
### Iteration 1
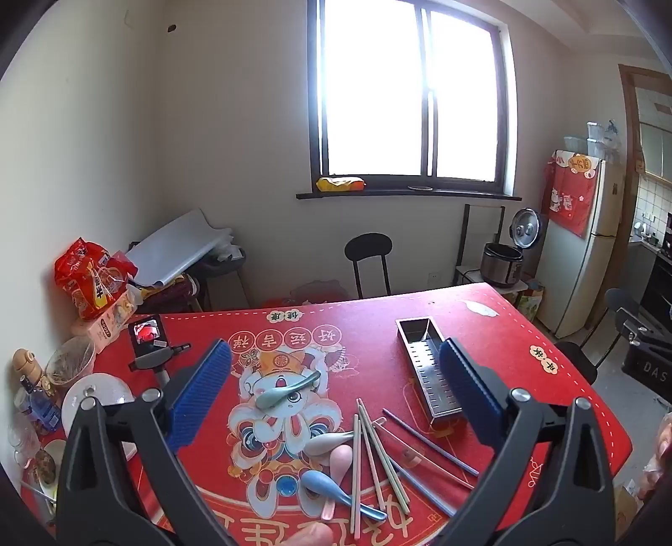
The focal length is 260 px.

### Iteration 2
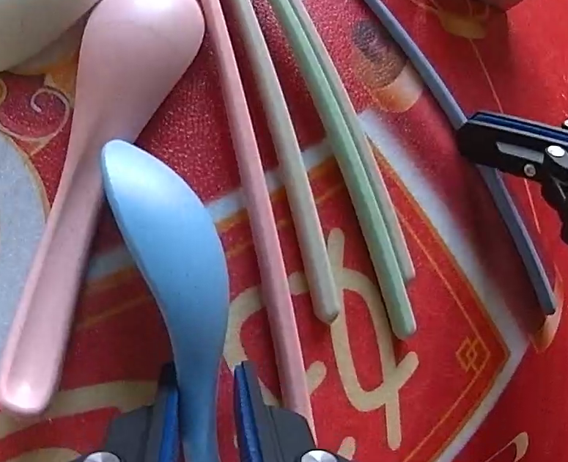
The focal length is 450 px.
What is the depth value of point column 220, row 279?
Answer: 107 mm
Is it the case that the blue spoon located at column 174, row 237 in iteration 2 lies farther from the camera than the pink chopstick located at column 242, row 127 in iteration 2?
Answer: No
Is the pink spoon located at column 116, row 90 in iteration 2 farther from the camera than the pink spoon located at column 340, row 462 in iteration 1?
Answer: No
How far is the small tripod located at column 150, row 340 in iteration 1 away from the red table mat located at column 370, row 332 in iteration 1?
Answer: 528 mm
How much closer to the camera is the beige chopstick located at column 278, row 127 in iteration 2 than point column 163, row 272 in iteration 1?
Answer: 690 mm
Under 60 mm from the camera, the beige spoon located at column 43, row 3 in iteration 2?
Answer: No
